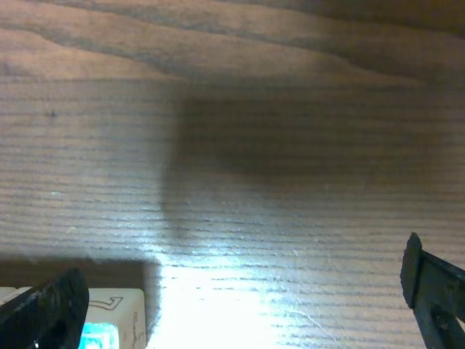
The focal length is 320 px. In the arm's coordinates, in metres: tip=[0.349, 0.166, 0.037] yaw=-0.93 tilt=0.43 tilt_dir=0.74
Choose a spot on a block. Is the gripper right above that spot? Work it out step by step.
Block: at (114, 329)
Going straight down, the gripper lands at: (241, 250)
Offset right in the image ≈ -0.047 m
Offset up in the image ≈ -0.024 m
Image right, in the arm's axes = (cos(yaw), sin(yaw)) = (cos(-0.93), sin(-0.93)) = (0.598, -0.802)
Image up, in the arm's axes = (-sin(yaw), cos(yaw)) = (0.802, 0.598)
Move = offset right * image right + offset up * image up = -0.047 * (0.598, -0.802) + (-0.024) * (0.802, 0.598) = (-0.047, 0.023) m
New position = tip + move = (0.349, 0.166) + (-0.047, 0.023) = (0.302, 0.189) m
Length of the move = sqrt((-0.047)^2 + 0.023^2) = 0.052 m
Lined up (within 0.02 m)? 0.052 >= 0.02, so no
